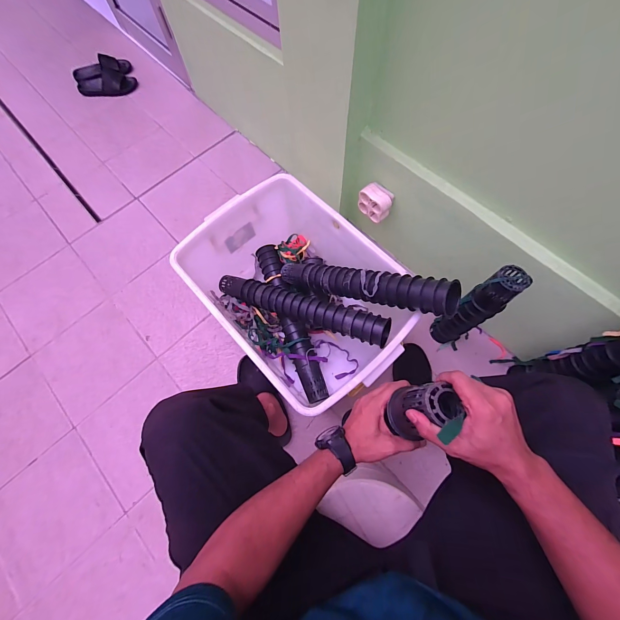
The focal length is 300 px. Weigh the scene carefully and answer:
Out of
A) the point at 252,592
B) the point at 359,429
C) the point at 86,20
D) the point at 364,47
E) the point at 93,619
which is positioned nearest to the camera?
the point at 252,592

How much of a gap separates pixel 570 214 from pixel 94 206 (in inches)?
60.04

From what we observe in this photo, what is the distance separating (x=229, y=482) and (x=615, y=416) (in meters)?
0.68

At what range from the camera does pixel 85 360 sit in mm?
937

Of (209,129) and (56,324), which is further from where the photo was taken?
(209,129)

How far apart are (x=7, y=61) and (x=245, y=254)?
1.84 meters

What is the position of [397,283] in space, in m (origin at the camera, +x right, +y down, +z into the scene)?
(0.189, -0.057, 0.640)

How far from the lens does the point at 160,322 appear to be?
98.0cm

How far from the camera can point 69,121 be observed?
4.454 feet

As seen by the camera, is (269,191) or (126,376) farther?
(126,376)

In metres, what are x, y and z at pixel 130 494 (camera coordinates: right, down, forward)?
(-0.473, 0.487, 0.785)

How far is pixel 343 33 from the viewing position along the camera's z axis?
564 mm

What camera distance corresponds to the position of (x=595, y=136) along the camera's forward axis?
551 mm

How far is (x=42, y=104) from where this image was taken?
4.624 feet

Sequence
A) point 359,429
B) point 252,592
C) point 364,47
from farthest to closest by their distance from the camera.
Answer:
point 364,47 > point 359,429 > point 252,592

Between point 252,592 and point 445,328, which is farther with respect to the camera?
point 445,328

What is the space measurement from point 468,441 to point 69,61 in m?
2.32

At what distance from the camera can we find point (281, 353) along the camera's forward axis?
0.89 meters

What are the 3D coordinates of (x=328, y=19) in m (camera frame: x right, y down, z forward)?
(0.035, -0.557, 0.570)

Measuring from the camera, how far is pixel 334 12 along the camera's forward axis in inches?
21.53

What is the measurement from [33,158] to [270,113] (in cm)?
108.3

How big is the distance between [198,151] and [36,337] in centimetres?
91.1

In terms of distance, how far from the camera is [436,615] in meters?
0.28
